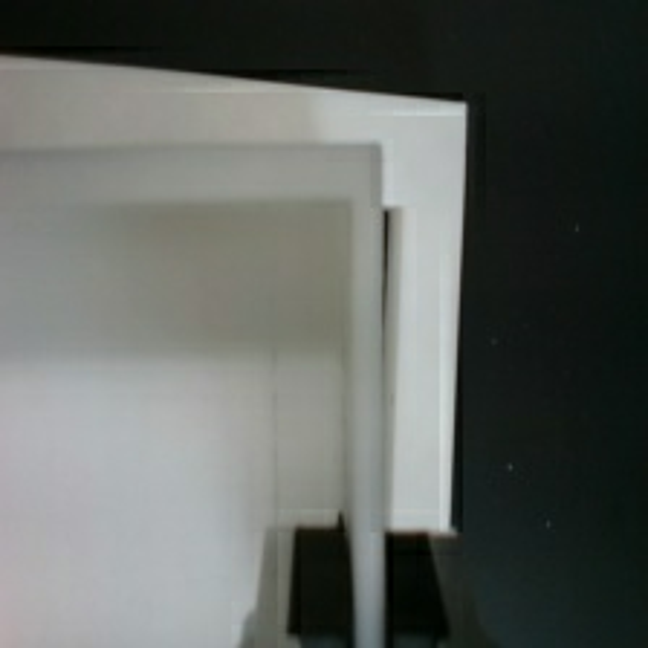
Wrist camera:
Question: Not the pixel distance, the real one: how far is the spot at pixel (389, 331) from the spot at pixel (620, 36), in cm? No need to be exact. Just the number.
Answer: 12

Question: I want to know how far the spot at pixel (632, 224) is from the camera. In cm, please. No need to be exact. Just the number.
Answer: 18

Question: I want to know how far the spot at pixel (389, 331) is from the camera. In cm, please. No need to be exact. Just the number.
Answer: 16

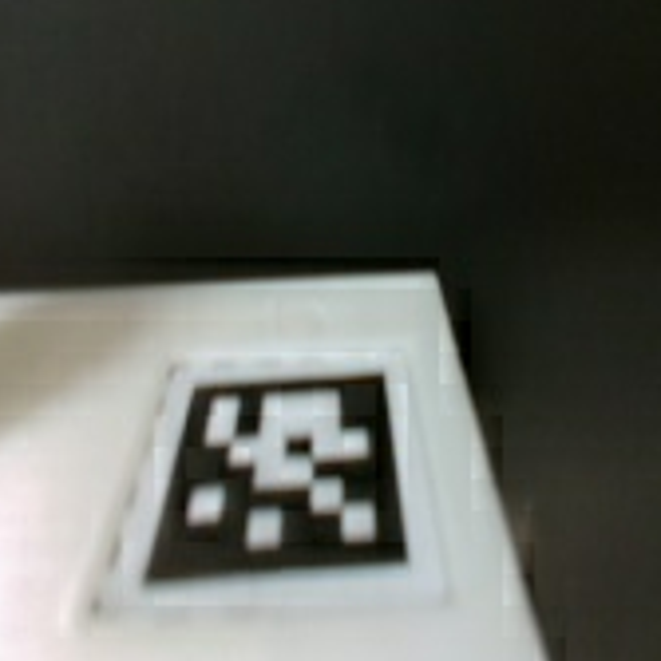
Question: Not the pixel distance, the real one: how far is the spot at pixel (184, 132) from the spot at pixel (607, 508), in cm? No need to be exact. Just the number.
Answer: 7

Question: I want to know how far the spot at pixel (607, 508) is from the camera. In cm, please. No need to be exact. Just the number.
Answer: 10

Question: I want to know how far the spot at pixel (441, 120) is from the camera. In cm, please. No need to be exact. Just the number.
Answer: 9

